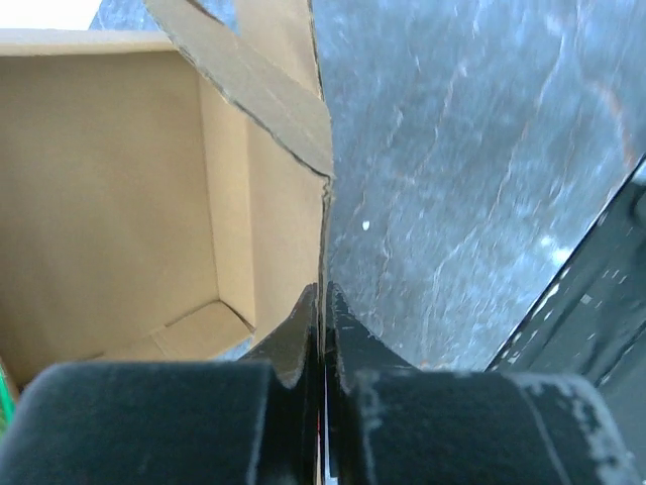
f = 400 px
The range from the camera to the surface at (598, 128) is 29.4cm.
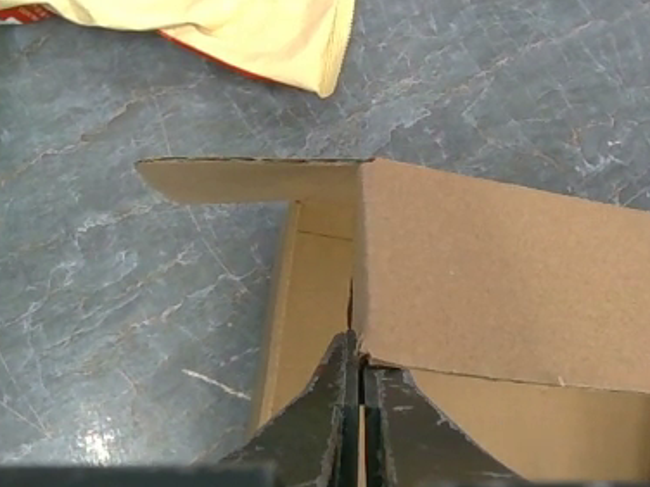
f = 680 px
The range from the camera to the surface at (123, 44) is 40.1cm.
